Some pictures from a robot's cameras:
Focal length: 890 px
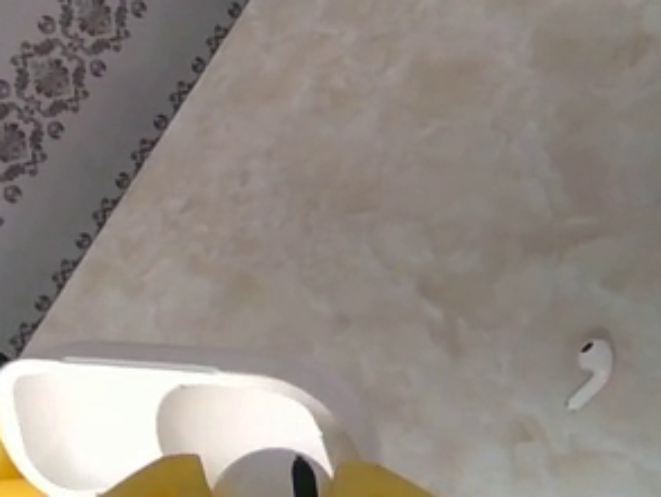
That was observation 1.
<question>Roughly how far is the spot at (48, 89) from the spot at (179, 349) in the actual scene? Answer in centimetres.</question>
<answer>60.4</answer>
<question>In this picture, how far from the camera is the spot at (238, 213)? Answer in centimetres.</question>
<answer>58.1</answer>
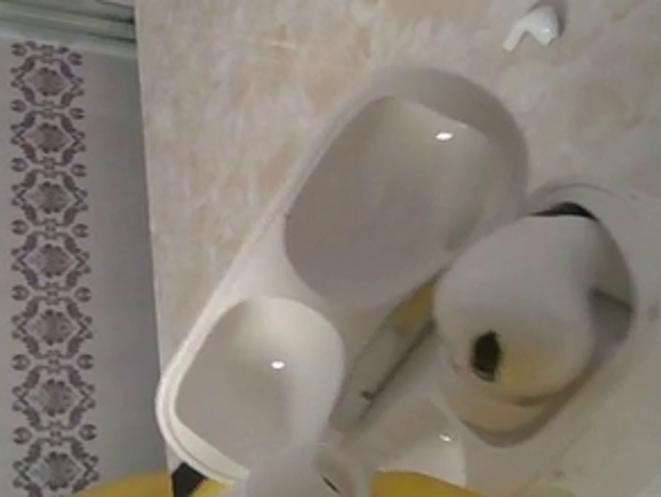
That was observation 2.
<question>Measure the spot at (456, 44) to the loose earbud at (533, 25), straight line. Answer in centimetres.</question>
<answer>5.9</answer>
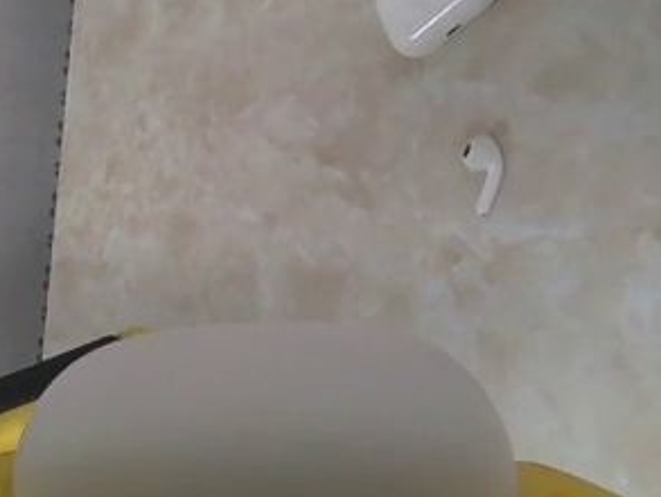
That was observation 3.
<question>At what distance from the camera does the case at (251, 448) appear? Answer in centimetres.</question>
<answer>7.5</answer>
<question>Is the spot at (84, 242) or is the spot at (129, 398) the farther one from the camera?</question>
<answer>spot at (84, 242)</answer>
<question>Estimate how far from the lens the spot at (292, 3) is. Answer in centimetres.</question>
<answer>47.6</answer>
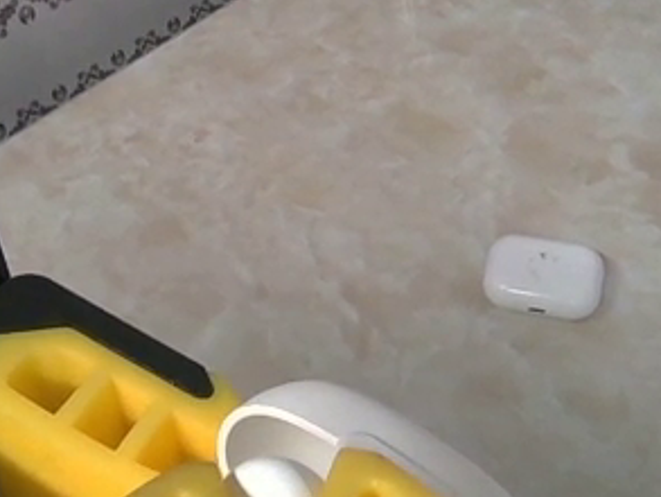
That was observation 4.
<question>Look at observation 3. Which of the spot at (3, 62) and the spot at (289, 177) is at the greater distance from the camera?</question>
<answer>spot at (3, 62)</answer>
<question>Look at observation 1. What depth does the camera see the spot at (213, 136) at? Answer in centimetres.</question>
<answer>63.6</answer>
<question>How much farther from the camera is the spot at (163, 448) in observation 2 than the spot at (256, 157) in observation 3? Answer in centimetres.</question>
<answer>29.5</answer>
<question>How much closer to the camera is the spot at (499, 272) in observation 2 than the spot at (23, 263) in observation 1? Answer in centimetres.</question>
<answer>61.0</answer>
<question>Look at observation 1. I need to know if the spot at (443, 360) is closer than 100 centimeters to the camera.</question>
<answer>yes</answer>
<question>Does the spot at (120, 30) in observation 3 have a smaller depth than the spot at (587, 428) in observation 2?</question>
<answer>no</answer>
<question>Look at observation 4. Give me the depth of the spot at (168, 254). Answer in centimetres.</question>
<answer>53.7</answer>
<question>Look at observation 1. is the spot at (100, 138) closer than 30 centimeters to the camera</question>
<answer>no</answer>
